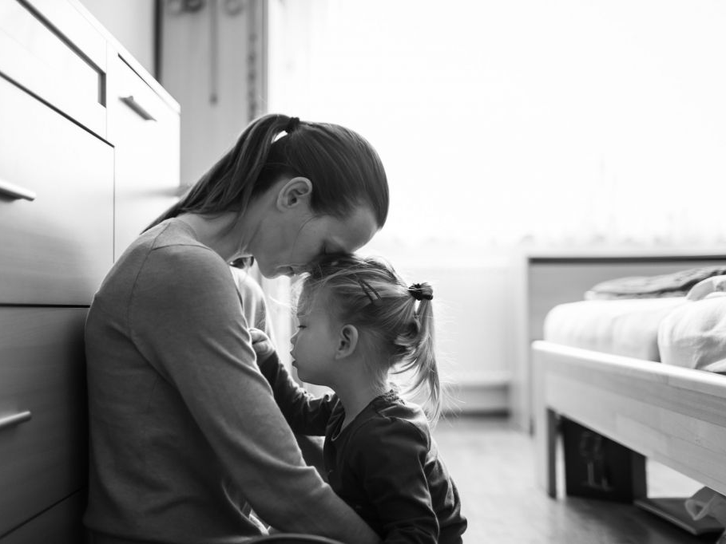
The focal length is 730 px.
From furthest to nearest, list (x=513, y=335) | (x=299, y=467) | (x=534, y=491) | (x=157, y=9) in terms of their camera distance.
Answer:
1. (x=513, y=335)
2. (x=157, y=9)
3. (x=534, y=491)
4. (x=299, y=467)

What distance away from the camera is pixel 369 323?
1.02 m

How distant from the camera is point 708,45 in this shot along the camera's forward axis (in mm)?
3283

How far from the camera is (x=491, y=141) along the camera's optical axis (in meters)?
3.21

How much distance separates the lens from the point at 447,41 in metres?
3.23

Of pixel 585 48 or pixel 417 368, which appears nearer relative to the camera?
pixel 417 368

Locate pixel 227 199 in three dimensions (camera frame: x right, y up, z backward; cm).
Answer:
(-18, 10, -94)

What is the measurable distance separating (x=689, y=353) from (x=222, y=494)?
723 mm

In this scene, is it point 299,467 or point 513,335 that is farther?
point 513,335

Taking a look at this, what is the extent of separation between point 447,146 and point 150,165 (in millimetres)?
2149

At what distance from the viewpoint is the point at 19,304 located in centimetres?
75

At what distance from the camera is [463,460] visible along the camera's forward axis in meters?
2.30

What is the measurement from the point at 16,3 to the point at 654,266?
258 centimetres

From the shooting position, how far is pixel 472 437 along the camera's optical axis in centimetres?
272

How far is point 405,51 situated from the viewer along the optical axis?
10.6 ft

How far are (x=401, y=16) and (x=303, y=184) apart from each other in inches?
98.9

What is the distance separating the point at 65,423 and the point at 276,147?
0.43m

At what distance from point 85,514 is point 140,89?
0.64m

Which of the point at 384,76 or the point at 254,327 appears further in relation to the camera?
the point at 384,76

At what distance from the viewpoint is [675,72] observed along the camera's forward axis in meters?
3.27

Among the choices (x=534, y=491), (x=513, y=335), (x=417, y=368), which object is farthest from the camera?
(x=513, y=335)

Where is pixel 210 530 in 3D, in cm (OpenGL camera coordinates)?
(-17, -29, -81)

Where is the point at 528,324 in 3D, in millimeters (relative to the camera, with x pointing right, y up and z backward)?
(642, -203, -2833)
